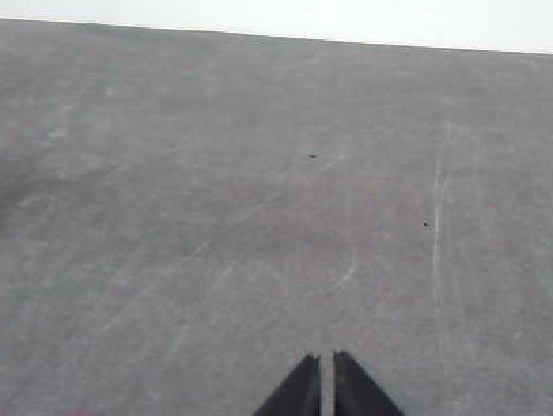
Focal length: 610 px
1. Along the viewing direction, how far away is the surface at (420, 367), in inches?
10.9 in.
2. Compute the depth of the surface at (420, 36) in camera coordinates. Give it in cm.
About 69.5 cm from the camera.
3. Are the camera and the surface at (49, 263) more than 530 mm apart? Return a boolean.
False
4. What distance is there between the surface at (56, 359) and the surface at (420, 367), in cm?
I get 16.3 cm.
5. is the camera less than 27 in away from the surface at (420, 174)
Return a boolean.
True
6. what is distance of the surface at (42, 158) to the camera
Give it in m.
The surface at (42, 158) sits about 0.437 m away.
